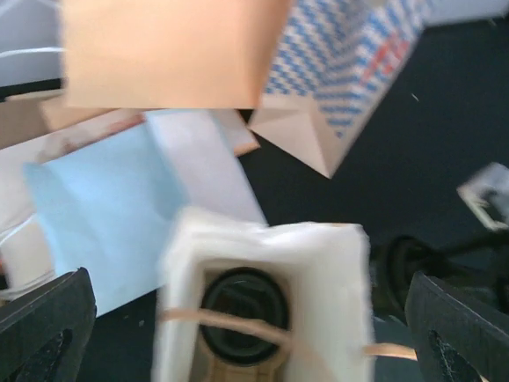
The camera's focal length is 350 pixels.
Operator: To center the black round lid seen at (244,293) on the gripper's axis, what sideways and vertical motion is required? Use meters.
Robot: Left by 0.01 meters; down by 0.18 meters
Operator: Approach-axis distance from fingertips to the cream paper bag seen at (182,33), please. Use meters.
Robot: About 0.36 meters
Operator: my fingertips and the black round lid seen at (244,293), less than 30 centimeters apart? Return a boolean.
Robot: True
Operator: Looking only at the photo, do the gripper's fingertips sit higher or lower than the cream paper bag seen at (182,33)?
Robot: Lower
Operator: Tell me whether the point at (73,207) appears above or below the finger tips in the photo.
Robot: Above
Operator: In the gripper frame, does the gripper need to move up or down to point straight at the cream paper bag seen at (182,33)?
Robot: Up
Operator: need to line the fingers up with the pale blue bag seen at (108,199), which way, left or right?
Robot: Left
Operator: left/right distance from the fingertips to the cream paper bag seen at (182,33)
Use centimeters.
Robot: Left by 8 centimeters
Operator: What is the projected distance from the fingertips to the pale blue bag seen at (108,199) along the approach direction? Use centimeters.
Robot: About 31 centimeters
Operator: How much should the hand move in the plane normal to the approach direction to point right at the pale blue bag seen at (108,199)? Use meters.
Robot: Left by 0.18 meters; down by 0.15 meters
